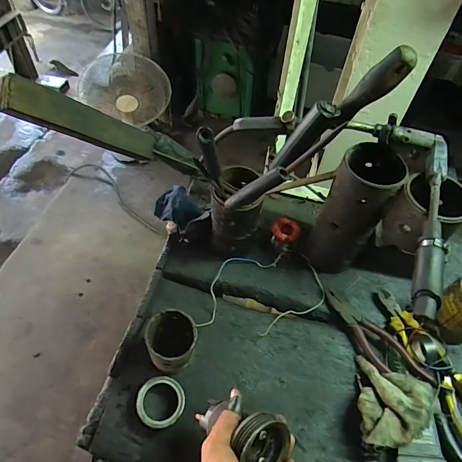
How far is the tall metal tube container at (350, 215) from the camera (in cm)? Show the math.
Edge pixels: (389, 146), (312, 265)
True size ≈ 23.2 cm
Size in pixels = √((389 − 312)² + (265 − 146)²) = 142 px
Focal length ≈ 360 px
Distance = focal length × true size / size in pixels = 360 × 23.2 / 142 = 58.8 cm
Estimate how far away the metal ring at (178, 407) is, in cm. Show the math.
Edge pixels: (159, 376), (159, 429)
True size ≈ 7.5 cm
Size in pixels = 429 − 376 = 53 px
Distance = focal length × true size / size in pixels = 360 × 7.5 / 53 = 50.9 cm
